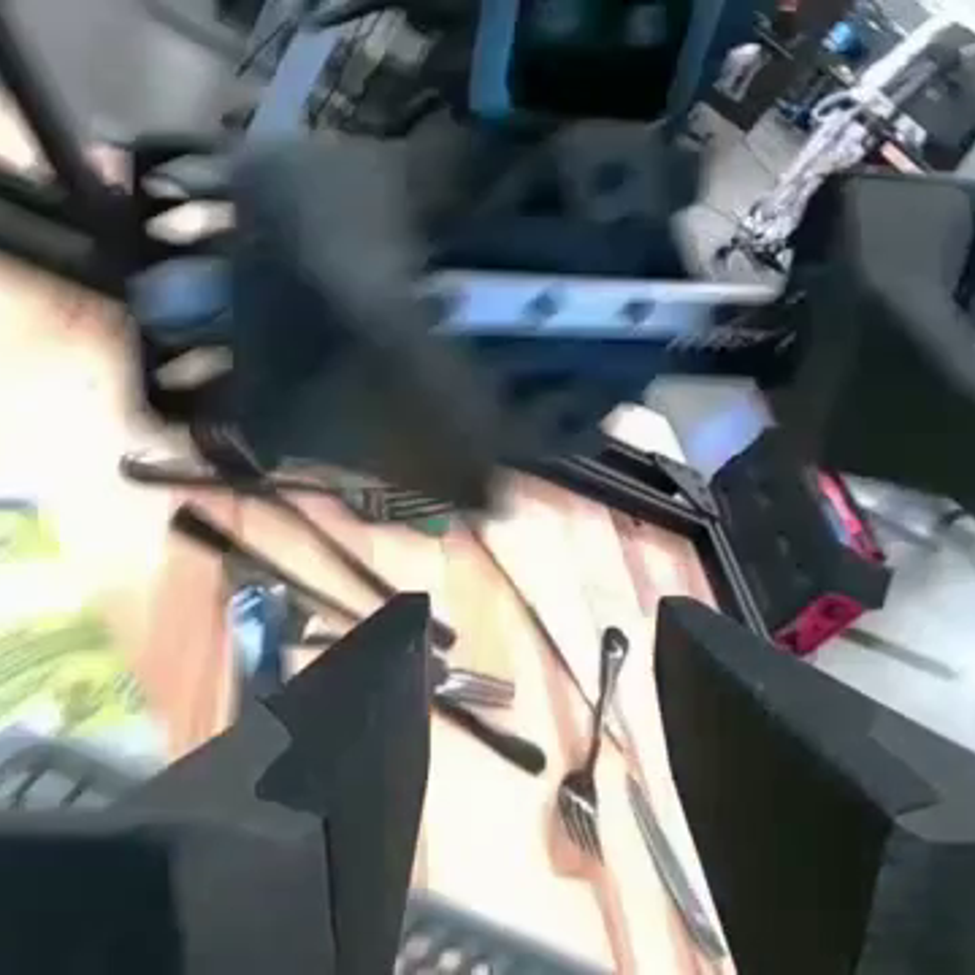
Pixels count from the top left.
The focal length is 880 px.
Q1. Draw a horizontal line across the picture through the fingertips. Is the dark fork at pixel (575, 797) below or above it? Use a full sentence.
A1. In the picture, the dark fork at pixel (575, 797) is below the fingertips.

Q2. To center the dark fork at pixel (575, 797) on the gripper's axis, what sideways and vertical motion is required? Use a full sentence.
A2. Centering the claw on the dark fork at pixel (575, 797) means moving it 4.7 cm to the right and 27.4 cm down.

